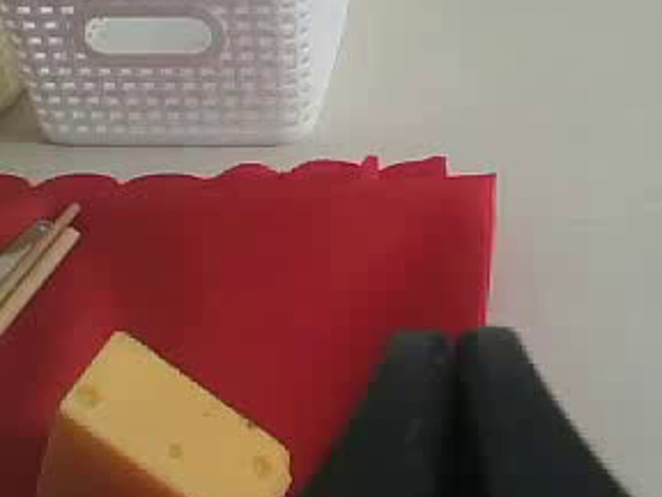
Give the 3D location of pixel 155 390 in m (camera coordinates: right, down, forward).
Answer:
(-0.051, 0.041, 0.350)

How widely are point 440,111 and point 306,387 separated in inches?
7.48

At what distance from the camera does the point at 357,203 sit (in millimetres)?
457

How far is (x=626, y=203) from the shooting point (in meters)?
0.465

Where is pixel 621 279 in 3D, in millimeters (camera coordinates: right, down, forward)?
(110, 12, 428)

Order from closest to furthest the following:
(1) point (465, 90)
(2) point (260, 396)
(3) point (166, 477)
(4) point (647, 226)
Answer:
1. (3) point (166, 477)
2. (2) point (260, 396)
3. (4) point (647, 226)
4. (1) point (465, 90)

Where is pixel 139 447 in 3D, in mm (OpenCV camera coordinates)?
(-53, 55, 338)

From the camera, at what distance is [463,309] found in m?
0.395

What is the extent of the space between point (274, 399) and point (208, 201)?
4.57 inches

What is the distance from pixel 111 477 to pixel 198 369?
6.8 cm

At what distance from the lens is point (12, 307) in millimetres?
435

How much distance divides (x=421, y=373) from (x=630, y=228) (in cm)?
36.3

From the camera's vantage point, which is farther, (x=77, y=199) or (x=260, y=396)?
(x=77, y=199)

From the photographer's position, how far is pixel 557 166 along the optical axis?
48.9 cm

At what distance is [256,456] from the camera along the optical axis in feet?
1.179

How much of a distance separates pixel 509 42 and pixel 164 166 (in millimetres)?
194

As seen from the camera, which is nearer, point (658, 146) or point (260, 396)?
point (260, 396)

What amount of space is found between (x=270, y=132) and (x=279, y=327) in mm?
131

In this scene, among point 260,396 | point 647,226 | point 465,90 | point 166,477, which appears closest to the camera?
point 166,477

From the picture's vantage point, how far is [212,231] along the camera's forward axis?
0.458 metres

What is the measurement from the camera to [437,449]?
9.4 centimetres

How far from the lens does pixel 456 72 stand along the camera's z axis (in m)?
0.560
